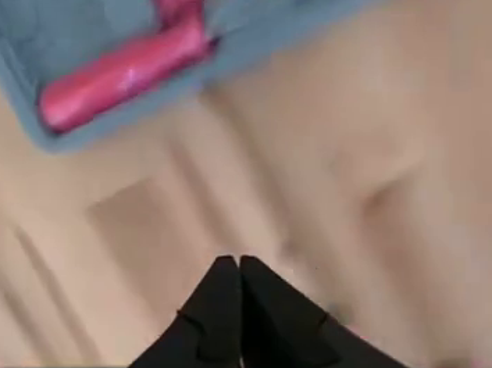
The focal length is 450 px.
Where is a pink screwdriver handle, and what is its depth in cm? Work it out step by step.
Position in the image: (141, 64)
Opposite edges: (113, 51), (135, 94)
Span in the image = sqrt((135 - 113)^2 + (94 - 51)^2) = 48 px
True span: about 2.3 cm
Distance = focal length * true span / span in the image = 450 * 2.3 / 48 = 21.6 cm
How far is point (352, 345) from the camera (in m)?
0.07
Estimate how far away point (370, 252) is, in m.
0.24
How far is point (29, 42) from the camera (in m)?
0.23
